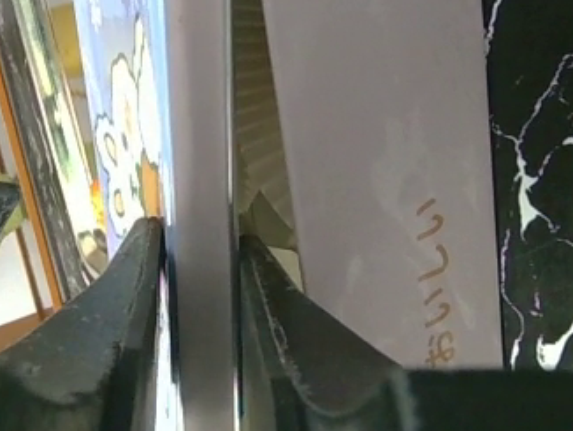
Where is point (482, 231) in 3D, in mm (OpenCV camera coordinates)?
(43, 3, 159)

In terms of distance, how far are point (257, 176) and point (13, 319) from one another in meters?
0.92

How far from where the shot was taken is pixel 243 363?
0.12m

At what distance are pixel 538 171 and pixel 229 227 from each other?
0.229 ft

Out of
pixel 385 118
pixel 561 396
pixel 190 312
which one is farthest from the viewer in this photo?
pixel 385 118

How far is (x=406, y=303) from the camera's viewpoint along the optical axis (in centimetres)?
15.5

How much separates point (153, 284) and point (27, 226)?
74.2 centimetres

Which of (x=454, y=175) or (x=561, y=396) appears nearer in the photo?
(x=561, y=396)

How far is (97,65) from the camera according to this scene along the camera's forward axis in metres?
0.19

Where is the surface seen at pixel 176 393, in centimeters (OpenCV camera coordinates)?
(-2.0, 3.1, 12.3)

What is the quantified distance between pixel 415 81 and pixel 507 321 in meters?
0.07

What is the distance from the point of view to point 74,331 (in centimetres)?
8.5

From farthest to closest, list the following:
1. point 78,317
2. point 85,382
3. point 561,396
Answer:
point 78,317 > point 85,382 > point 561,396

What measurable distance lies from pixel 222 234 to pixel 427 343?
0.07 metres

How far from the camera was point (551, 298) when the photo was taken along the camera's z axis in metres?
0.16

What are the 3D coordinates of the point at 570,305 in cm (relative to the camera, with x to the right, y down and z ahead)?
(5.9, 1.8, 15.2)

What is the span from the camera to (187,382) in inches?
4.72

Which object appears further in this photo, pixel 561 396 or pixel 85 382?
pixel 85 382

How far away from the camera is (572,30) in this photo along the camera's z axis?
0.13 meters

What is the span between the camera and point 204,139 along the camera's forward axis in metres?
0.11

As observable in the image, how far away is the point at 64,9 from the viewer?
41.2 cm

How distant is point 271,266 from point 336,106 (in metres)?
0.04

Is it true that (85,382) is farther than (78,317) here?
No
